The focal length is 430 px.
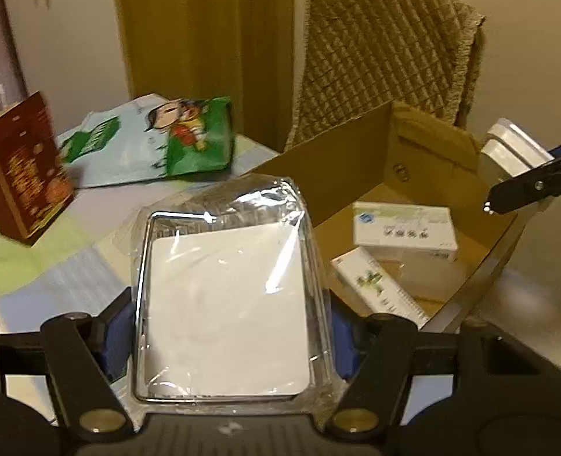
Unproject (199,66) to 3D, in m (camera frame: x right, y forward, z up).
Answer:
(-0.170, 0.875, 0.347)

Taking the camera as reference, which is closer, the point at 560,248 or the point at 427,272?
the point at 427,272

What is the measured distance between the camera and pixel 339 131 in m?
0.449

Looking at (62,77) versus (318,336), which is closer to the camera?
(318,336)

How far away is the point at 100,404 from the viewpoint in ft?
0.208

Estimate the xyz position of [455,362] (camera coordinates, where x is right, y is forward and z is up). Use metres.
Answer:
(0.039, 0.086, -0.030)

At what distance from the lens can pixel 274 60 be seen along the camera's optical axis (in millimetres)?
1056

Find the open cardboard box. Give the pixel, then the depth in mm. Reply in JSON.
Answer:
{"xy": [333, 170], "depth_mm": 480}

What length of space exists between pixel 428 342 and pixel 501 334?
0.018 metres

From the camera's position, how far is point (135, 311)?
0.125 m

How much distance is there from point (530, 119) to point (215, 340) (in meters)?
0.880

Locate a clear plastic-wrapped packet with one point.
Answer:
(225, 297)

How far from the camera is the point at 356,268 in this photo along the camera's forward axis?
436 millimetres

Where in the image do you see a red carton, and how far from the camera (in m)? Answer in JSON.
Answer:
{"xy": [20, 170], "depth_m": 0.431}

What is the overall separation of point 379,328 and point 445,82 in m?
0.810

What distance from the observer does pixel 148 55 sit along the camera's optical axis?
0.757 meters

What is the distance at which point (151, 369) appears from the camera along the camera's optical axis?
4.76 inches

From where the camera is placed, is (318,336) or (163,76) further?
(163,76)

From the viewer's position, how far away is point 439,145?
18.44 inches

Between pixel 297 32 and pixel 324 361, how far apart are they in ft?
3.507
